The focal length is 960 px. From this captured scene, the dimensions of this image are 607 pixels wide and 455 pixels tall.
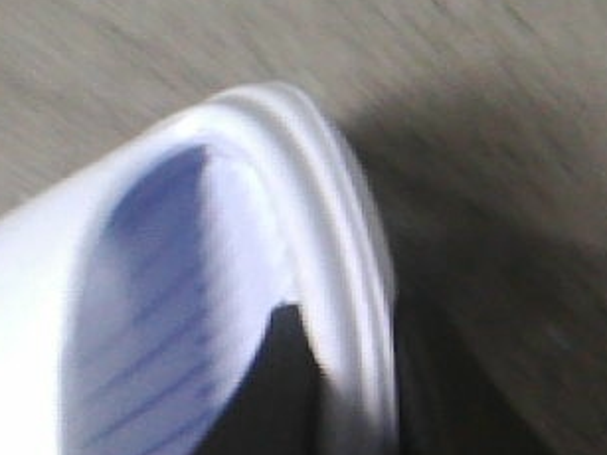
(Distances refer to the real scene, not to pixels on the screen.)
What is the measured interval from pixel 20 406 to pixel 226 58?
13.5 centimetres

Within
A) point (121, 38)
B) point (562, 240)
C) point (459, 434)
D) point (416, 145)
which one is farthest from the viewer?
point (121, 38)

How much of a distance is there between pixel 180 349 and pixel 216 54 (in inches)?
4.97

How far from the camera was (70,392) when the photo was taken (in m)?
0.157

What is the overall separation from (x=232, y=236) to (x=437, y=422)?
8.1 centimetres

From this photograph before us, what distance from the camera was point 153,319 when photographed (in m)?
0.168

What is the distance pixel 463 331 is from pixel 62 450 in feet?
0.266

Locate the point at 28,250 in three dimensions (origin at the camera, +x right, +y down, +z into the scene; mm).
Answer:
(-49, 4, 180)

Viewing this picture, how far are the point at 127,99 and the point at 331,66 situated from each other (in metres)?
0.083

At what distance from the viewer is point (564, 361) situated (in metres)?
0.179

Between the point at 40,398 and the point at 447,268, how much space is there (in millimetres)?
85

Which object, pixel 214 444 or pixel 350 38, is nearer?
pixel 214 444

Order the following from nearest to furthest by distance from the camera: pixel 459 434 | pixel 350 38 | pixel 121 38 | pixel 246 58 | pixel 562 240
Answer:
pixel 459 434, pixel 562 240, pixel 350 38, pixel 246 58, pixel 121 38

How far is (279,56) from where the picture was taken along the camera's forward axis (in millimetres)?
255

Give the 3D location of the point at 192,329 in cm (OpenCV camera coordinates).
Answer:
(-1.9, 1.7, 16.8)

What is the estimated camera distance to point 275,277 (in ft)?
0.518

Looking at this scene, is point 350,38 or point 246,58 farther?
point 246,58

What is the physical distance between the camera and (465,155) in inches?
8.07

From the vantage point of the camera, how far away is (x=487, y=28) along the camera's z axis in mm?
209

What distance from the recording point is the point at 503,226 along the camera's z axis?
194 mm

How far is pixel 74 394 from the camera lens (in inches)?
6.19

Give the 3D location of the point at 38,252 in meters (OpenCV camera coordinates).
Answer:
(-0.046, 0.004, 0.176)

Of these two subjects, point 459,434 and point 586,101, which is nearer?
point 459,434
